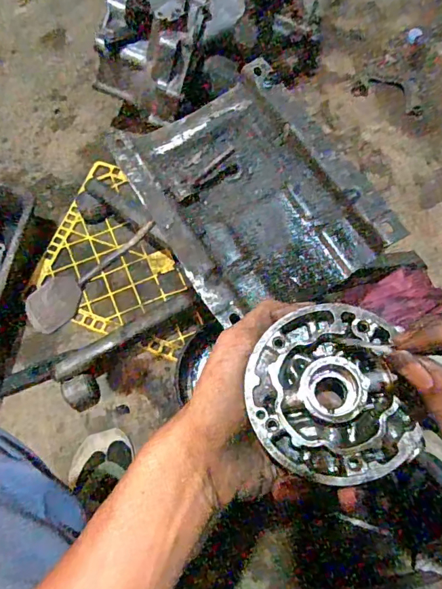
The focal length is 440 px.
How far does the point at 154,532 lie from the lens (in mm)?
240

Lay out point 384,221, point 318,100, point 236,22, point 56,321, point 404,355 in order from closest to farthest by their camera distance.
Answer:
point 404,355, point 384,221, point 56,321, point 236,22, point 318,100

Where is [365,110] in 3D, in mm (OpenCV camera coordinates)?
(297, -377, 906)

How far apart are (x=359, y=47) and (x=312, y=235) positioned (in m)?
0.77

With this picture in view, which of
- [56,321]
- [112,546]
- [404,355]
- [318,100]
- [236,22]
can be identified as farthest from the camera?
[318,100]

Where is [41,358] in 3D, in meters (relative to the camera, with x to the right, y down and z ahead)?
(-0.311, 0.111, 0.766)

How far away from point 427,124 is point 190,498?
901 mm

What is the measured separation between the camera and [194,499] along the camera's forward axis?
249 millimetres

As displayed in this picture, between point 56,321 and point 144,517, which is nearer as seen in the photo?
point 144,517

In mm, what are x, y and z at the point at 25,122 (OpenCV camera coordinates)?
(-412, -364, 932)

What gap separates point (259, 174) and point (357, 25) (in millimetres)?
789

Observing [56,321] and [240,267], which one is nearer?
[240,267]

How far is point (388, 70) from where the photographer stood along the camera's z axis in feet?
3.05

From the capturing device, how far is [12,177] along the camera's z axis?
87.9cm

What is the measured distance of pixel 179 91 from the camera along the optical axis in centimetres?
74.2

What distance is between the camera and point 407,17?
0.96 metres

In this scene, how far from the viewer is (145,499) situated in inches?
9.59

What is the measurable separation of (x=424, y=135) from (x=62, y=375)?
81.7cm

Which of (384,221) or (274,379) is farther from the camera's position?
(384,221)

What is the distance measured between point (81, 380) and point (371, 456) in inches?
22.01

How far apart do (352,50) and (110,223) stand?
0.64m

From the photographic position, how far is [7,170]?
2.906 ft

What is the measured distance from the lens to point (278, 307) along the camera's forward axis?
0.885ft
